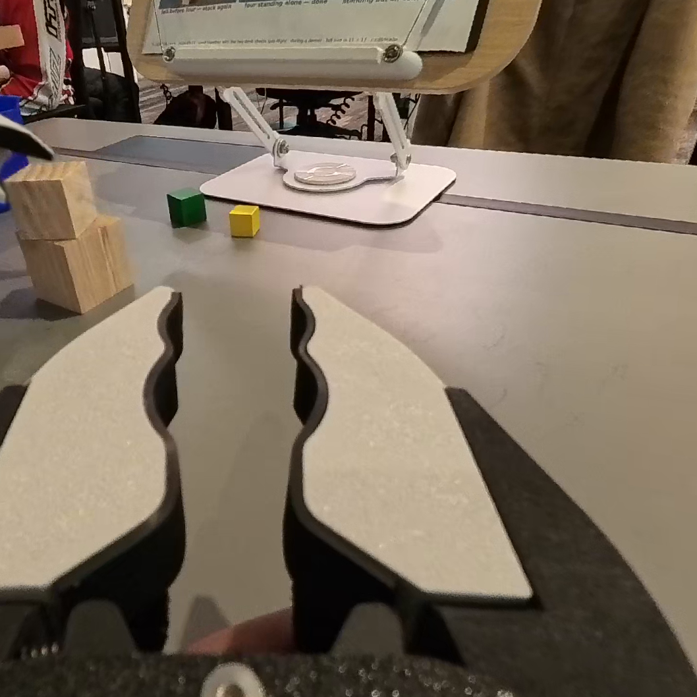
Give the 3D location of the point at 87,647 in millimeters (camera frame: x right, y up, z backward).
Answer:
(-28, -32, -52)

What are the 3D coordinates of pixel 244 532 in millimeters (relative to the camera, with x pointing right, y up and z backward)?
(-42, -72, -205)

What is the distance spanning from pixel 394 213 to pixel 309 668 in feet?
1.453

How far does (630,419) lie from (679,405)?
27mm

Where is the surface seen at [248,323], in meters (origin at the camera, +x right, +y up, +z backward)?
(-0.065, 0.016, -0.329)

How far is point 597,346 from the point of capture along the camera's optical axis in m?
0.321

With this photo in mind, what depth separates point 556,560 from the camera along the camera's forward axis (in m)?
0.074

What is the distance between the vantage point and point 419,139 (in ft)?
5.096

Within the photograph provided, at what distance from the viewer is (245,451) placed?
240 mm

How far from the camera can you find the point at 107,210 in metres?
0.490

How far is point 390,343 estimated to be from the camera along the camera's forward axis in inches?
4.28

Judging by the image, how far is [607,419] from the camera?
0.894ft

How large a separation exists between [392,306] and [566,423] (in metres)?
0.124

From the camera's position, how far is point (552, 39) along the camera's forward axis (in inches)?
54.27

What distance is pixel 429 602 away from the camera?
6.6 centimetres
